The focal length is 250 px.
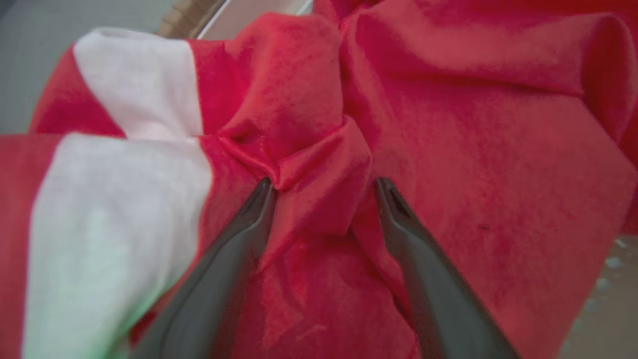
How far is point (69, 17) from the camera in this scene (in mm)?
283

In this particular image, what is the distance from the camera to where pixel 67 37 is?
27.9cm

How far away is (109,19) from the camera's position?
0.28 metres
